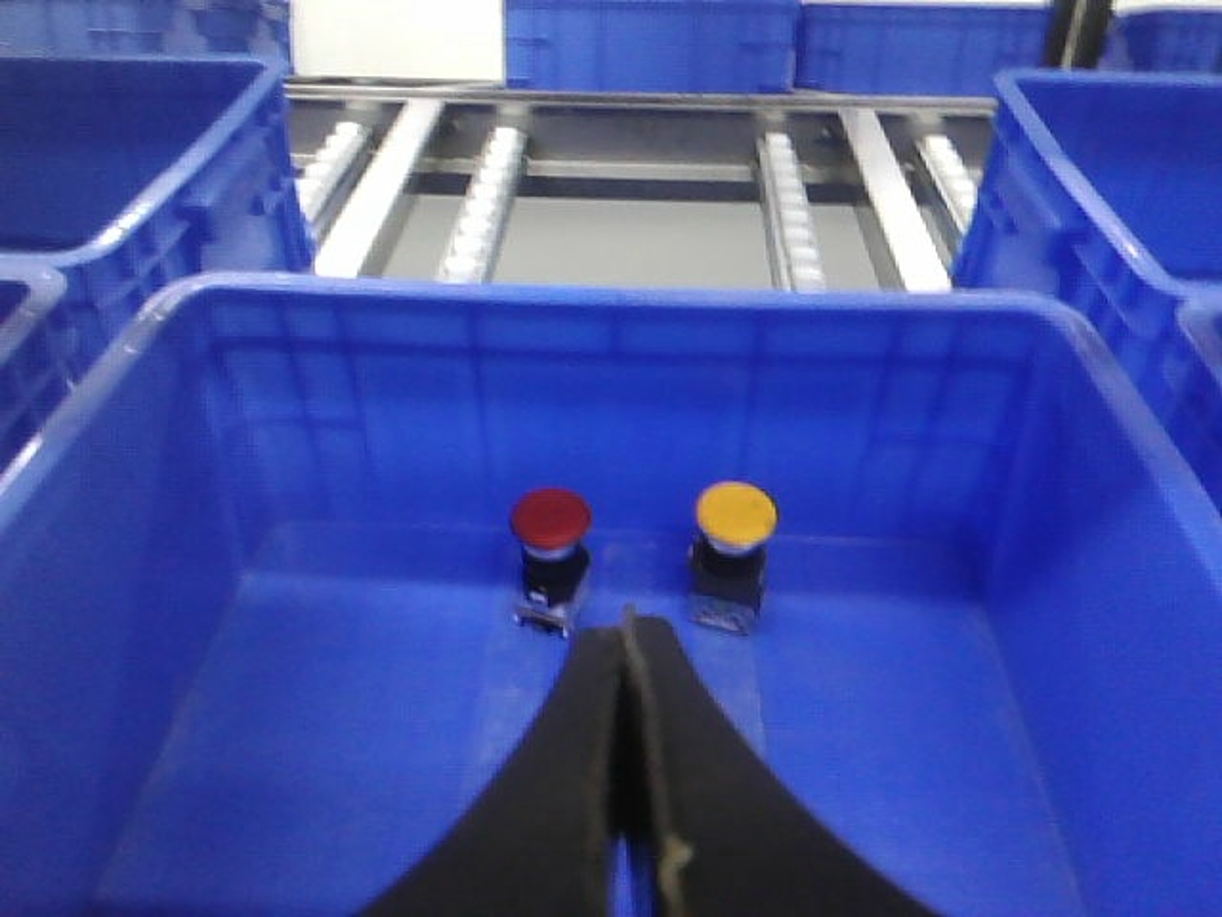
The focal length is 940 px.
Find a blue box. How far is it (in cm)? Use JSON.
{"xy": [892, 48], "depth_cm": 173.0}
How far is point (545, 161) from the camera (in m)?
1.094
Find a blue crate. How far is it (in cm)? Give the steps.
Position in the image: (583, 46)
Opposite edges: (506, 46), (793, 46)
Size in pixels = 793 - 506 = 287 px
True size: about 42.7 cm
Depth = focal length * true size / size in pixels = 940 * 42.7 / 287 = 139.9 cm
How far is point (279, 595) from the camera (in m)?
0.508
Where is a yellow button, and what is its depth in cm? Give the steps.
Position in the image: (736, 514)
Opposite edges: (697, 514), (776, 514)
Size in pixels = 776 - 697 = 79 px
True size: about 3.7 cm
Depth = focal length * true size / size in pixels = 940 * 3.7 / 79 = 44.0 cm
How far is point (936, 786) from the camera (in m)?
0.428
